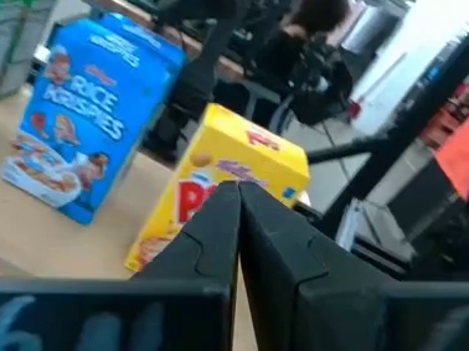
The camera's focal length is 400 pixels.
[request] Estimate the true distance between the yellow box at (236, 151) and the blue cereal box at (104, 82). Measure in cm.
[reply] about 9.2 cm
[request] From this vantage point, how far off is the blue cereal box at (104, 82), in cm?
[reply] about 24.9 cm
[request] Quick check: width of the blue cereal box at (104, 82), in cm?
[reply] about 7.5 cm
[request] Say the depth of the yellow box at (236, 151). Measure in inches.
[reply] about 9.4 in
